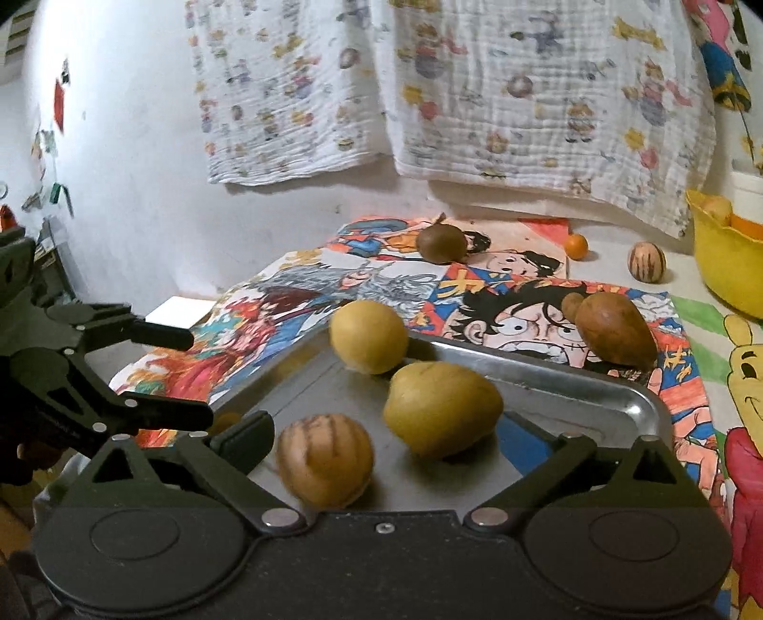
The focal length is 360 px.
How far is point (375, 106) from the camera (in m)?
0.484
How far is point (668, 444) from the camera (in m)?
0.153
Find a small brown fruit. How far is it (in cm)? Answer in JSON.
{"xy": [324, 455], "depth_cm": 16.2}
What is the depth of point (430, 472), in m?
0.199
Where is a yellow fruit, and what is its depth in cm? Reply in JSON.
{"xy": [441, 408], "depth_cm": 18.1}
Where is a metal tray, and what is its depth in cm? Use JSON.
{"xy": [305, 382], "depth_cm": 28.7}
